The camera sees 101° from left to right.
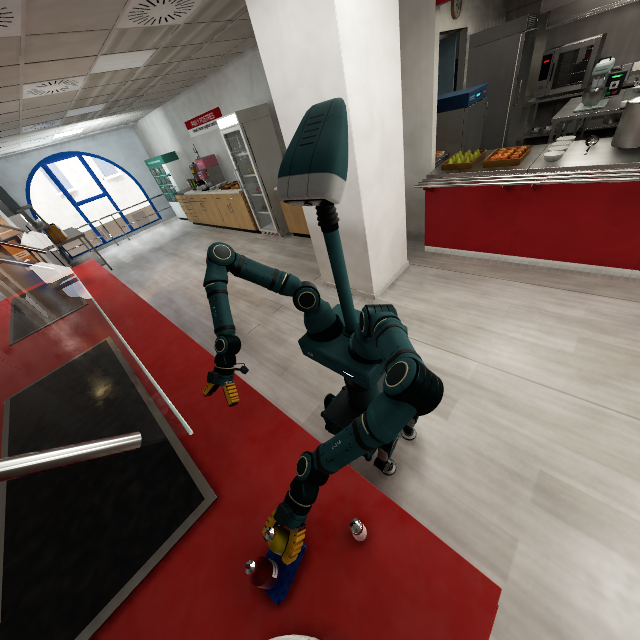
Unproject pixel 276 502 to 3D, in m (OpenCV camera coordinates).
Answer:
(-0.131, 0.551, 0.788)

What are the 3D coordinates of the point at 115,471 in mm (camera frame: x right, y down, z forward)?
(-773, 572, 985)

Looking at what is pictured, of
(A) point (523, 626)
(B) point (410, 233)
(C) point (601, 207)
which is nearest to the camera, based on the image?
(A) point (523, 626)

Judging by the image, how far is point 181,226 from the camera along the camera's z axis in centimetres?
770.0

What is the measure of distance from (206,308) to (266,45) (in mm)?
2781

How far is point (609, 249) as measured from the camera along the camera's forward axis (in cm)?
221.0

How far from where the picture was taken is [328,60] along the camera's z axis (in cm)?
172.0

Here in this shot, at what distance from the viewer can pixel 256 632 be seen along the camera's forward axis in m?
0.597

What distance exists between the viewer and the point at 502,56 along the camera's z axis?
4.228 meters

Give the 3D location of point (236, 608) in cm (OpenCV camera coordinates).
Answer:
(-20.3, 70.2, 63.4)

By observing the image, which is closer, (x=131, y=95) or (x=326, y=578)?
(x=326, y=578)

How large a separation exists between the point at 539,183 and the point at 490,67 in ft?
13.437

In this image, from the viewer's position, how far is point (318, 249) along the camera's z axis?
297.6cm

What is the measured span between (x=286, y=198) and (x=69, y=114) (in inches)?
236.95

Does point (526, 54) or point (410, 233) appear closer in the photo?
point (410, 233)

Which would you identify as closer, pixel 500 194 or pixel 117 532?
pixel 117 532

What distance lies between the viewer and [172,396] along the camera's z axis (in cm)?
123.2

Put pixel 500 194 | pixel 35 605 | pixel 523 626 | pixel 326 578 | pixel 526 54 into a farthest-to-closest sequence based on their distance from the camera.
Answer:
pixel 526 54, pixel 500 194, pixel 523 626, pixel 35 605, pixel 326 578

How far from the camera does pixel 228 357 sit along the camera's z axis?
894mm

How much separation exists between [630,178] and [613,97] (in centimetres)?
305.9

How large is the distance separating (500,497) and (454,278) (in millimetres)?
2057

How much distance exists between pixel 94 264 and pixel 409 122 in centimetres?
425.1

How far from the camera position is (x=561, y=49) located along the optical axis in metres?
4.478
